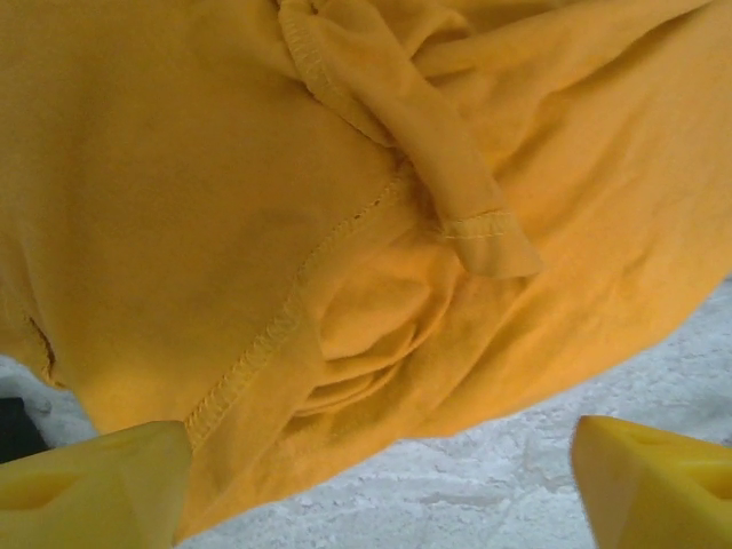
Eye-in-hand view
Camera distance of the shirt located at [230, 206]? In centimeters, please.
12.0 centimeters
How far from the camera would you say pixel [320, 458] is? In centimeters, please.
15.5 centimeters
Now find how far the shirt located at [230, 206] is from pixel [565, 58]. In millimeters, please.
118 millimeters
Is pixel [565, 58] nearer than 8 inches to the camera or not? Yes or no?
yes
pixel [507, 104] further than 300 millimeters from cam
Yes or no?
no
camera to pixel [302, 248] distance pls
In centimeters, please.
12.6 centimeters
